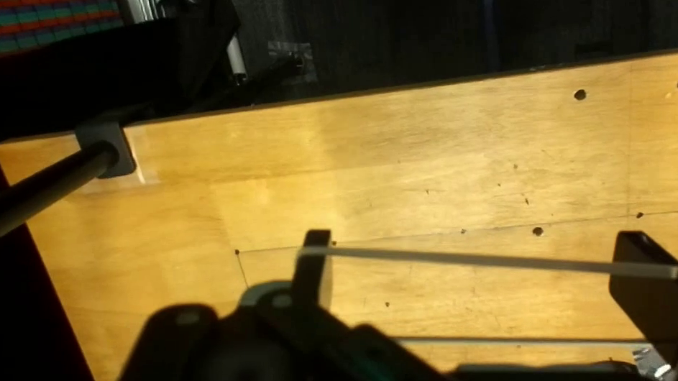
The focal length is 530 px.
(1) Estimate depth: the point at x=611, y=14. Roughly is fine. Tell me briefly.
Solution: Roughly 1.2m from the viewpoint.
(2) Estimate the distance from the camera to the point at x=328, y=5. Roughly is fine. Tell me briefly.
Solution: Maybe 1.3m.
(3) If I'm looking through this camera, how far away is the point at x=261, y=40? Roughly is fine. Tell me briefly.
Solution: 1.4m from the camera.
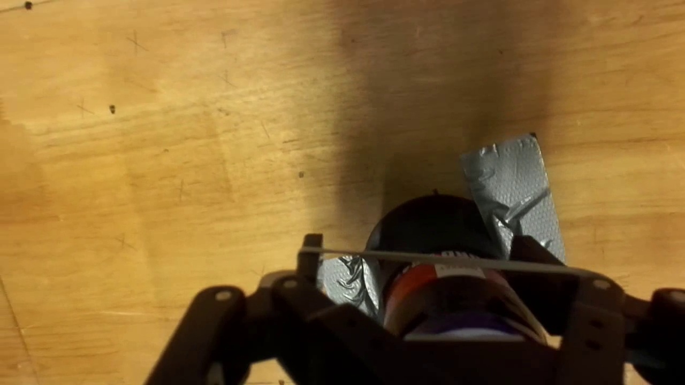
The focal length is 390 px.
(4) Estimate depth: the point at x=651, y=25. Roughly is fine. Tell me briefly.
Solution: Roughly 0.2m from the viewpoint.
(5) Estimate the distance from the camera to the point at x=119, y=223. Roughly is fine. Tell me briefly.
Solution: Maybe 0.3m.
(6) If I'm looking through this camera, how far away is the point at x=463, y=199? Roughly is fine. Tell me briefly.
Solution: 0.3m from the camera.
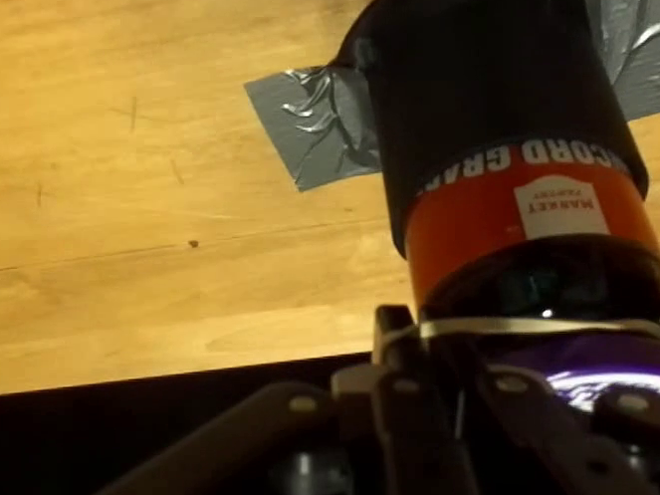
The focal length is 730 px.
(7) Estimate depth: the table located at x=42, y=127. Roughly is fine. Tell me briefly.
Solution: Roughly 0.3m from the viewpoint.
(8) Estimate the distance from the camera to the jar located at x=490, y=225. Roughly is fine. Tell me briefly.
Solution: Maybe 0.2m.
(9) If I'm looking through this camera, how far away is the black stand located at x=490, y=79? Roughly is fine. Tell me briefly.
Solution: 0.2m from the camera.
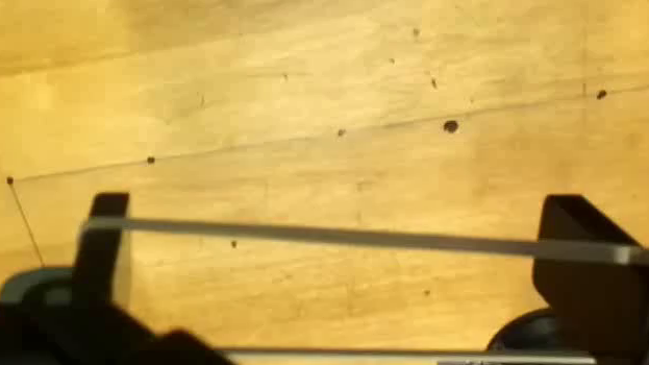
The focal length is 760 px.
(10) Estimate depth: the point at x=20, y=309. Roughly is fine. Tell me briefly.
Solution: Roughly 0.1m from the viewpoint.
(11) Estimate the distance from the camera to the point at x=476, y=3. Roughly is fine. Tell me briefly.
Solution: Maybe 0.5m.
(12) If I'm looking through this camera, how far away is the point at x=82, y=160? Roughly is fine. Tell me briefly.
Solution: 0.5m from the camera.
